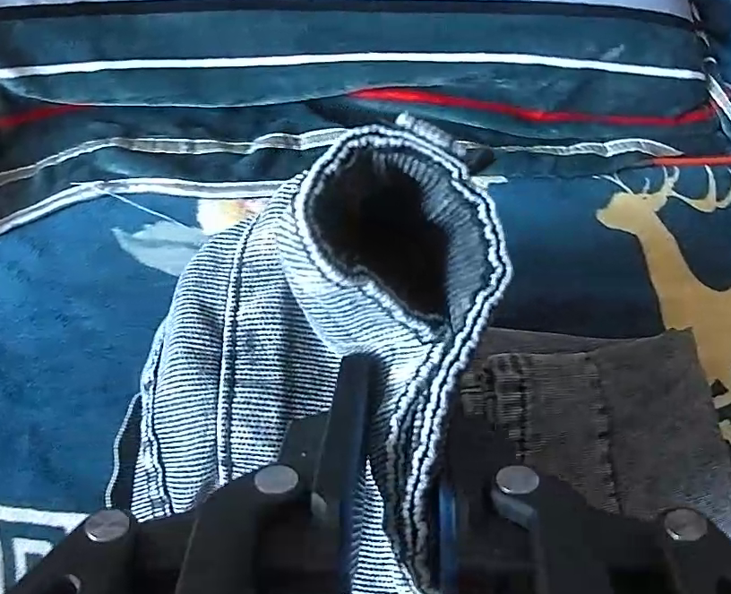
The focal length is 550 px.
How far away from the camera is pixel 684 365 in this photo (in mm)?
257

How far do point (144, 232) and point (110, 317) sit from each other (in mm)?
55

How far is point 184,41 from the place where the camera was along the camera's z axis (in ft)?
1.023

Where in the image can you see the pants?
[330, 330]

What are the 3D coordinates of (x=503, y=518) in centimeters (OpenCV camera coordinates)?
(2.0, 3.3, 7.4)

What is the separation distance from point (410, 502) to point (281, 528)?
24 mm

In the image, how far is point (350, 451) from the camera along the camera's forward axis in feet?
0.280

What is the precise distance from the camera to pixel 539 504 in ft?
0.239

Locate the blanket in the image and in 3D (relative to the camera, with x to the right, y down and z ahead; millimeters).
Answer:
(715,260), at (236, -19, 319)

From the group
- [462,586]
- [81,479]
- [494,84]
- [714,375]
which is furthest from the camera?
[494,84]

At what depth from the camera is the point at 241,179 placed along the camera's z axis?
0.319 meters

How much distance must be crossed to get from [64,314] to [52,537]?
0.404ft

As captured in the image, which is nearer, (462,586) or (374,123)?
(462,586)

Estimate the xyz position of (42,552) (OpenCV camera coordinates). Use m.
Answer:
(-0.160, 0.131, 0.219)

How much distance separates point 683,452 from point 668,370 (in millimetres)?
45

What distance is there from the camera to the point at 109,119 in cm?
32.1

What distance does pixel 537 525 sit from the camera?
0.227ft

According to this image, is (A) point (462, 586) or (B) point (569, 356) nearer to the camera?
(A) point (462, 586)

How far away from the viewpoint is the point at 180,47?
0.313 metres
